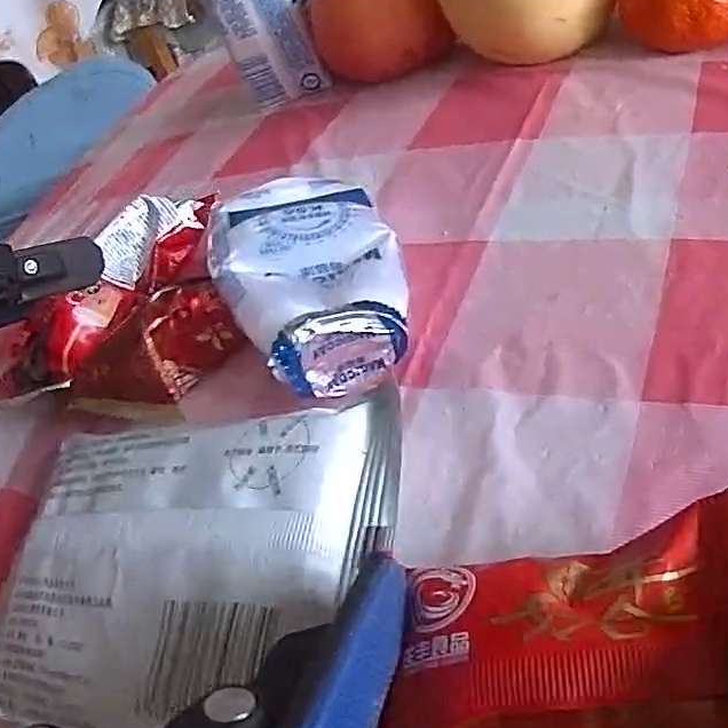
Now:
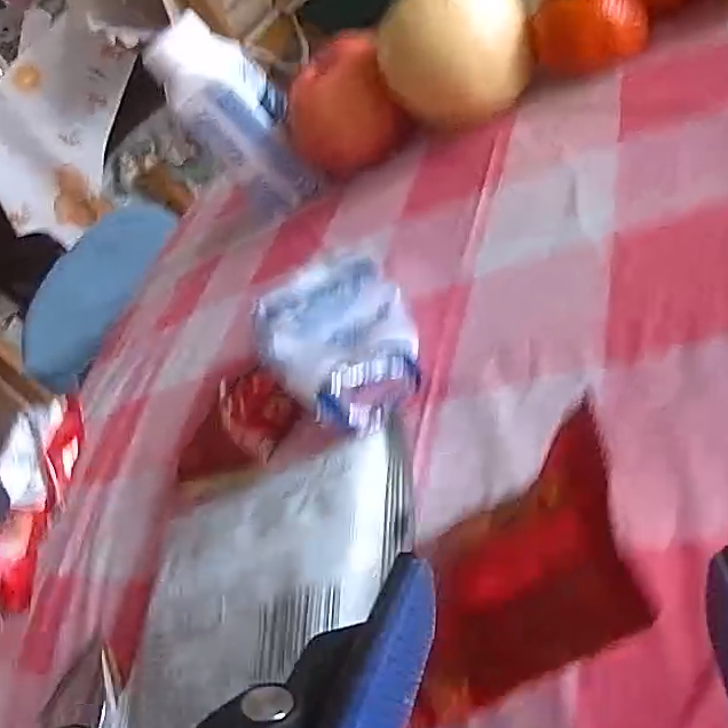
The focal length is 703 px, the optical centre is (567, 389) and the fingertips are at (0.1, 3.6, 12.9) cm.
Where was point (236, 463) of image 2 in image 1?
[149, 392]
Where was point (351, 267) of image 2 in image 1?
[342, 190]
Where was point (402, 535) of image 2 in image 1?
[375, 542]
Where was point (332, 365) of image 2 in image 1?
[300, 303]
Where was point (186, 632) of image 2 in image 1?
[66, 594]
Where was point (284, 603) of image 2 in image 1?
[200, 605]
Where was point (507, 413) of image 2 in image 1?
[506, 427]
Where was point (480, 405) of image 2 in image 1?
[472, 405]
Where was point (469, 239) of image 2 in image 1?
[490, 195]
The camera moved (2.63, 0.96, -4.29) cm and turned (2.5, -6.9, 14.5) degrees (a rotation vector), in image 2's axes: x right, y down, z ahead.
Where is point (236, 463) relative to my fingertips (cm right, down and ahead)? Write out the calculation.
In image 1: (149, 392)
Lens distortion: too large to triangulate
Depth by eye ≈ 22.8 cm
Right of the camera ≈ -11.7 cm
Down from the camera ≈ 2.6 cm
Offset = (right, down, depth) - fingertips = (-11.7, 2.6, 22.8) - (0.1, 3.6, 12.9) = (-11.8, -1.0, 9.9) cm
Between the fingers? no
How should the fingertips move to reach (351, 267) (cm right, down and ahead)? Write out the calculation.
In image 1: (342, 190)
Lens distortion: too large to triangulate
Depth by eye ≈ 26.5 cm
Right of the camera ≈ -8.5 cm
Down from the camera ≈ -4.8 cm
Offset = (right, down, depth) - fingertips = (-8.5, -4.8, 26.5) - (0.1, 3.6, 12.9) = (-8.6, -8.4, 13.6) cm
Between the fingers? no
